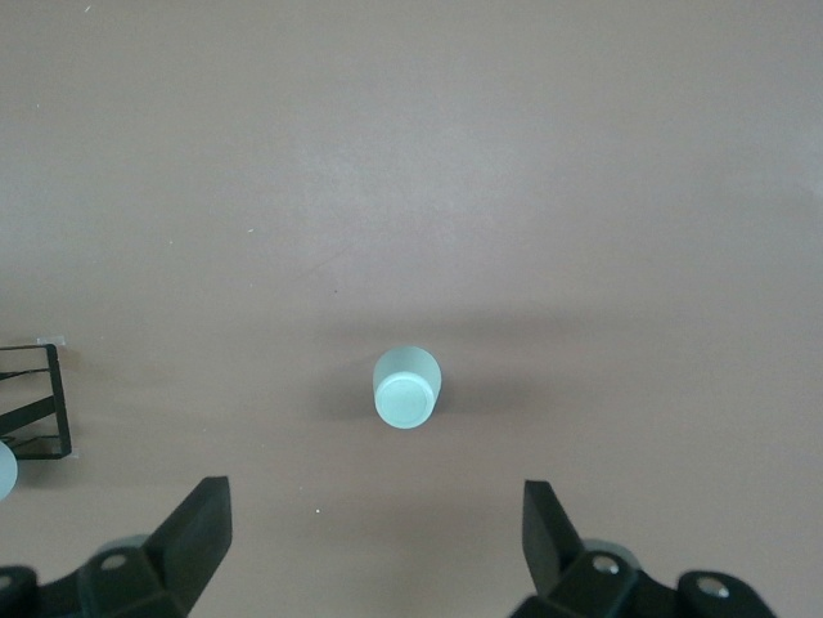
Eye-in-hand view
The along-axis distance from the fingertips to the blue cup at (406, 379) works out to 0.300 metres.
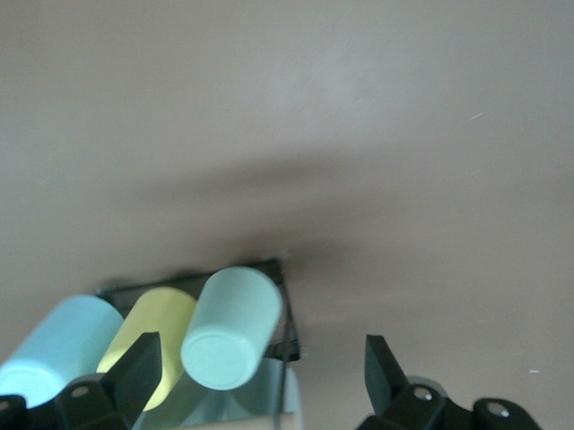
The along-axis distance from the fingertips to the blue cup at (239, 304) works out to 0.105 metres.
